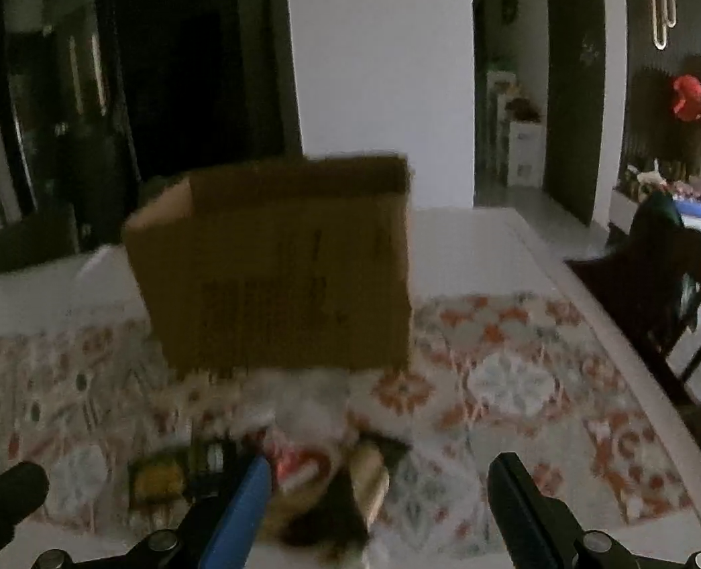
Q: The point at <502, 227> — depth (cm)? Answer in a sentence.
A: The camera is separated from the point at <502, 227> by 60.4 cm.
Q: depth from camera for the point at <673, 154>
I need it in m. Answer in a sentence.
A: Looking through the camera, the point at <673, 154> is about 1.877 m away.
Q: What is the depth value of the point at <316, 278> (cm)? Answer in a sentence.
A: From where the picture was taken, the point at <316, 278> is about 30.1 cm away.
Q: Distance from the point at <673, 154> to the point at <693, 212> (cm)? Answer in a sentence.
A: The actual distance between the point at <693, 212> and the point at <673, 154> is close to 47.3 cm.
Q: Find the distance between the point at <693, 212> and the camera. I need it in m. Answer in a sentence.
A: The distance between the lens and the point at <693, 212> is 1.664 m.
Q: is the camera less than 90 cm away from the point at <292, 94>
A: No.
